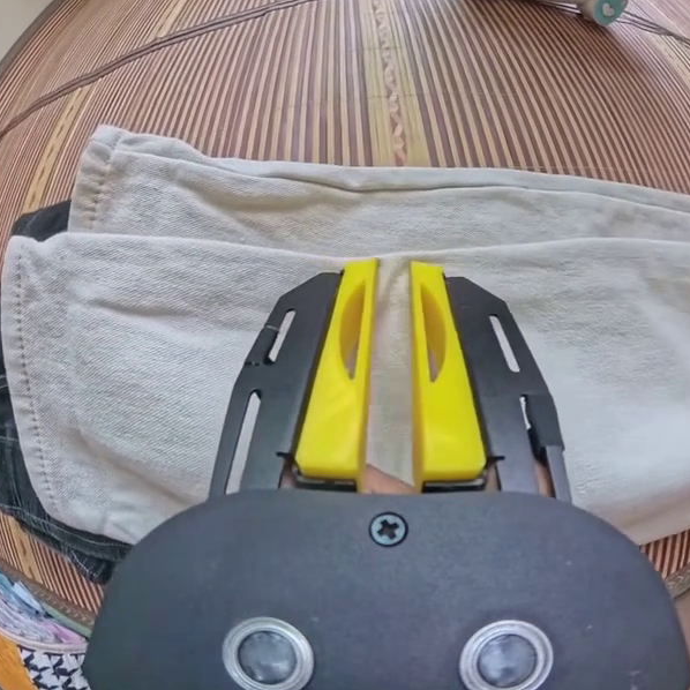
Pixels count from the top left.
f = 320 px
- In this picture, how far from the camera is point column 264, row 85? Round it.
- Approx. 0.27 m.
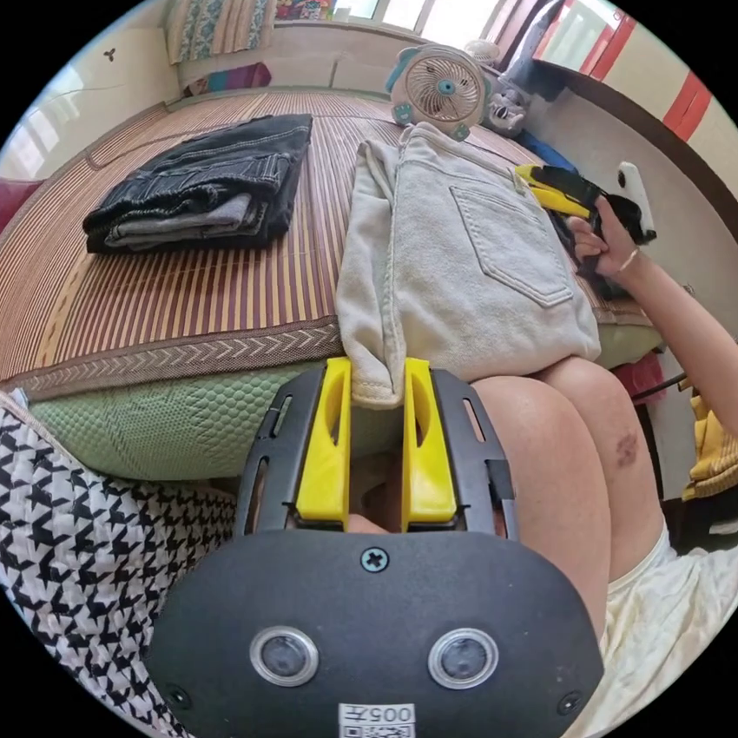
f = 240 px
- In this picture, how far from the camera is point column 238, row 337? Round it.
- Approx. 0.21 m.
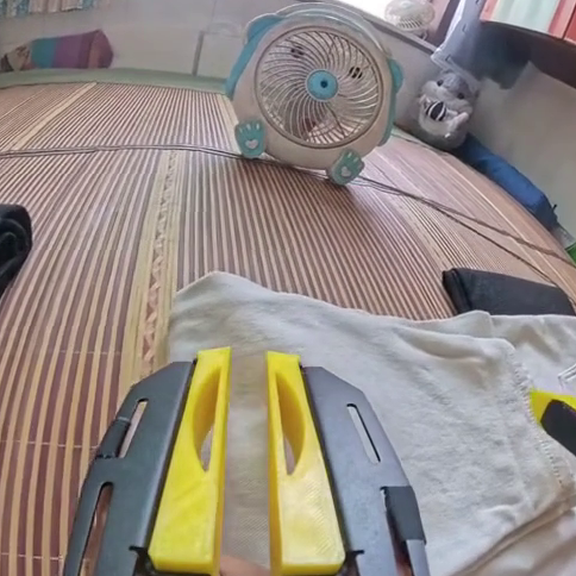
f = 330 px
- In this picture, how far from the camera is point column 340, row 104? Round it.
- Approx. 0.67 m.
